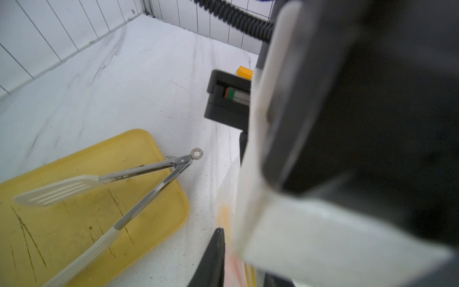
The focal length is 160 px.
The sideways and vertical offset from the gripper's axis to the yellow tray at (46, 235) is 279 mm left and 131 mm down.
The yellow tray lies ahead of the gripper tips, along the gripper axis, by 92 mm.
